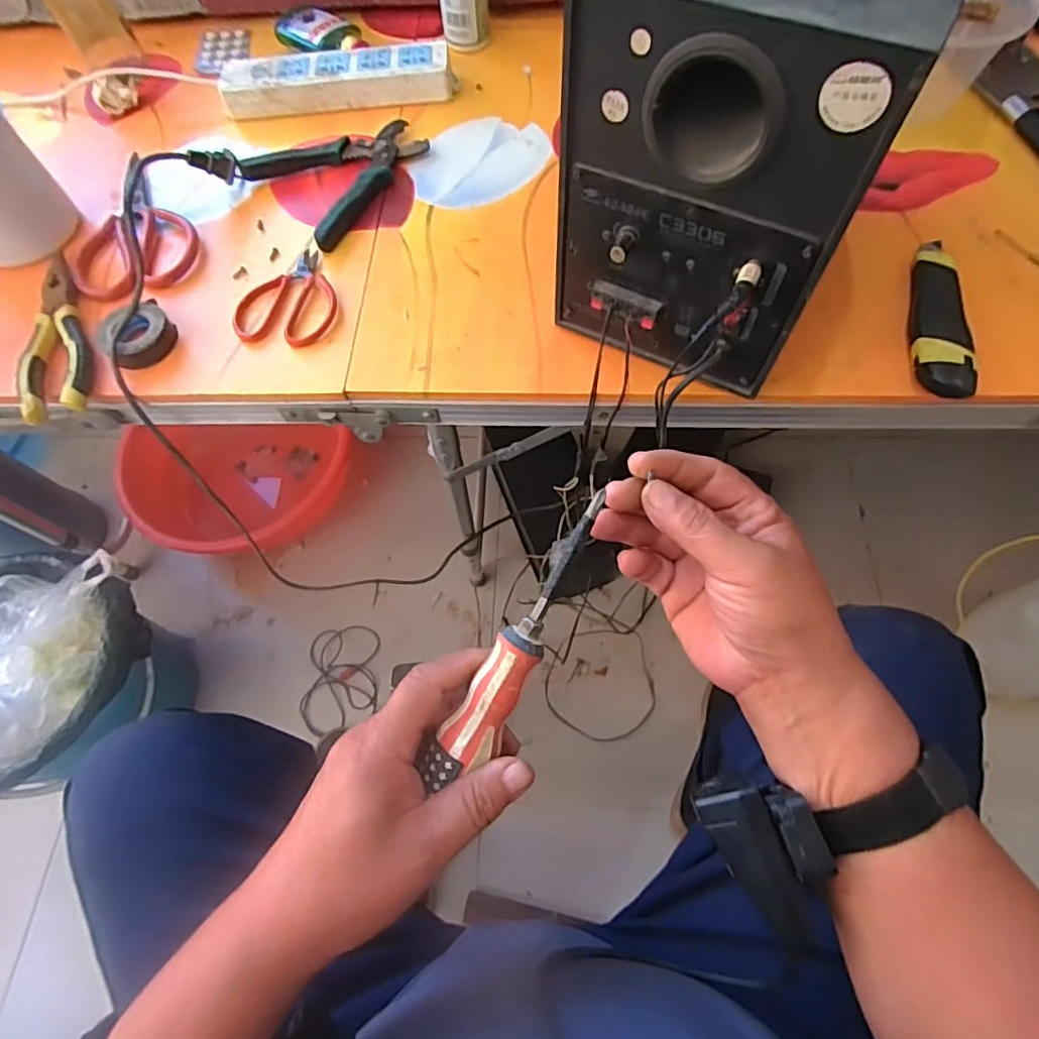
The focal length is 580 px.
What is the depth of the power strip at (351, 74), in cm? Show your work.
Edge pixels: (218, 91), (451, 68)
Actual span across the view: about 23.9 cm
Span in pixels = sqrt((451 - 218)^2 + (91 - 68)^2) = 234 px
Depth = focal length * actual span / span in pixels = 580 * 23.9 / 234 = 59.2 cm
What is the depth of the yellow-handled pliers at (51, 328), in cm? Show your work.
Edge pixels: (62, 253), (62, 406)
Actual span across the view: about 12.4 cm
Span in pixels = 406 - 253 = 153 px
Depth = focal length * actual span / span in pixels = 580 * 12.4 / 153 = 47.0 cm
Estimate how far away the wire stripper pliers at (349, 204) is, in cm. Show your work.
Edge pixels: (426, 139), (320, 252)
Actual span across the view: about 14.4 cm
Span in pixels = sqrt((426 - 320)^2 + (252 - 139)^2) = 155 px
Depth = focal length * actual span / span in pixels = 580 * 14.4 / 155 = 53.9 cm
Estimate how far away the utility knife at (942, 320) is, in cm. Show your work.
Edge pixels: (924, 243), (950, 399)
Actual span across the view: about 12.2 cm
Span in pixels = sqrt((950 - 924)^2 + (399 - 243)^2) = 158 px
Depth = focal length * actual span / span in pixels = 580 * 12.2 / 158 = 44.8 cm
